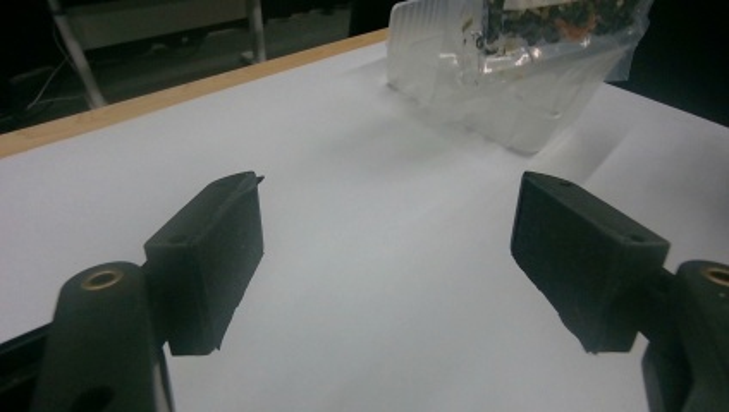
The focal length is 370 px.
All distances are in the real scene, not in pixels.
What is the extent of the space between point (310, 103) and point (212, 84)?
13.5 cm

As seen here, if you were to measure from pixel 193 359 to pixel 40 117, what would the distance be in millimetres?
1785

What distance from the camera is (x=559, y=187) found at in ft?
0.301

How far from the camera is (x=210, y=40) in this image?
2.127 m

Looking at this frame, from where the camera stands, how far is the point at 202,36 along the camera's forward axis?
206.0 centimetres

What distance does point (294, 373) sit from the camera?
21.6cm

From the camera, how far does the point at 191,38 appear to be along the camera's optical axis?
2.011m

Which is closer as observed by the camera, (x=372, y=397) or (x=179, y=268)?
(x=179, y=268)

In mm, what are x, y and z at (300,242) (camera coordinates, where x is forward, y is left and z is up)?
(287, 50, -28)

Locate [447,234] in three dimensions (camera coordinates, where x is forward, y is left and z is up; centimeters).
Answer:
(30.8, -6.8, -2.3)

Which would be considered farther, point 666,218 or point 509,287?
point 666,218

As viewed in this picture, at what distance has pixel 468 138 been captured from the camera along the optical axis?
0.416 metres

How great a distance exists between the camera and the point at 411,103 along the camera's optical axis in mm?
460

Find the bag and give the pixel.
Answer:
(518, 78)

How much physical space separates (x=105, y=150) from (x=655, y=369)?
41.1 centimetres

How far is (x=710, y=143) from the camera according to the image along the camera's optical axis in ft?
1.491

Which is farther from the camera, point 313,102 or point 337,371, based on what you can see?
point 313,102

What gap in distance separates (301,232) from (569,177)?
0.279 metres
